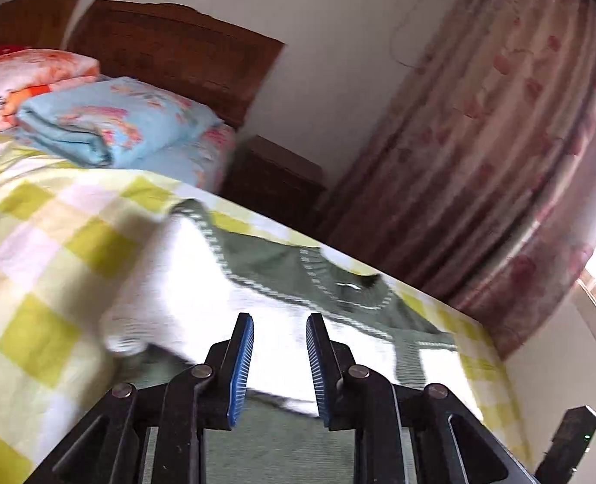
(1) Would you say the point at (286, 206) sits under 70 centimeters away from the camera? Return a boolean.
Solution: false
(2) Find the distance between the point at (95, 130) and the camera. No need to be exact.
Solution: 48 centimeters
(3) Depth reading at the point at (163, 380)? No need to be exact.
Solution: 13 centimeters
(4) What's the 3D distance the point at (163, 380) to the point at (383, 328)? No need to be exact.
Solution: 26 centimeters
